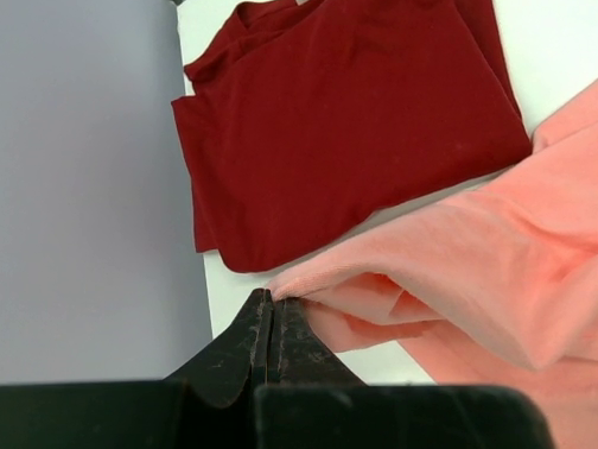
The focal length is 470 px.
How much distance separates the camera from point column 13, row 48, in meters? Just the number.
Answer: 0.39
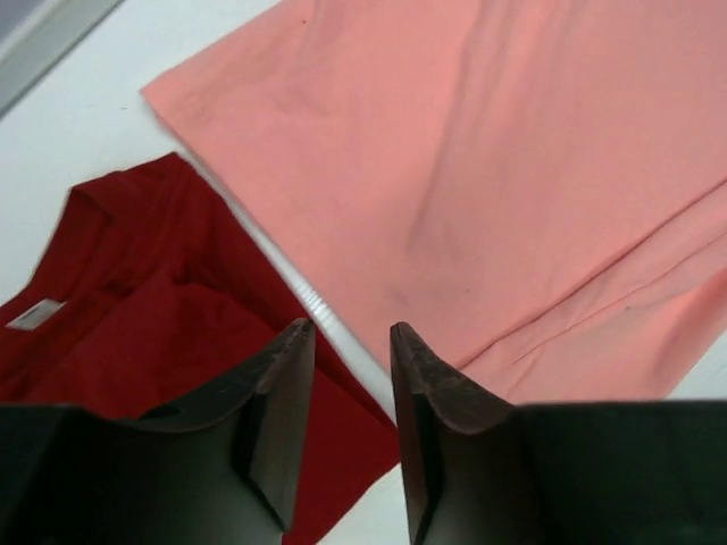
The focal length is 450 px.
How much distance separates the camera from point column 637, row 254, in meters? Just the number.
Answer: 0.27
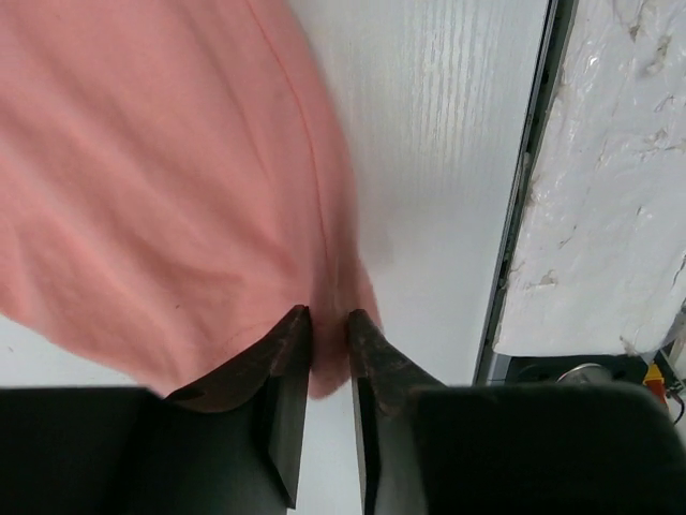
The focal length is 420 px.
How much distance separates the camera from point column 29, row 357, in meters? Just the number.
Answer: 0.21
